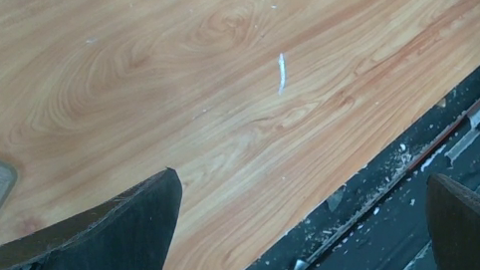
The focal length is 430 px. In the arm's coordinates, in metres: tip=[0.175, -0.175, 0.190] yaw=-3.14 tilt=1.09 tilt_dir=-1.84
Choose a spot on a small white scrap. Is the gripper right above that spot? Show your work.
Small white scrap: pixel (283, 75)
Going straight down, the gripper lands at: (184, 181)
Gap right in the picture ~ 0.077 m
Gap up in the picture ~ 0.089 m
Picture right, in the arm's axes = (cos(yaw), sin(yaw)) = (cos(-3.14), sin(-3.14)) = (-1.000, -0.002)
Picture up, in the arm's axes = (-sin(yaw), cos(yaw)) = (0.002, -1.000)
Move = gap right * picture right + gap up * picture up = 0.077 * (-1.000, -0.002) + 0.089 * (0.002, -1.000) = (-0.077, -0.089) m
Target = tip + move = (0.175, -0.175) + (-0.077, -0.089) = (0.098, -0.264) m
Distance to move = sqrt((-0.077)**2 + (-0.089)**2) = 0.118 m
Lined up (within 0.02 m)? 0.118 >= 0.02, so no
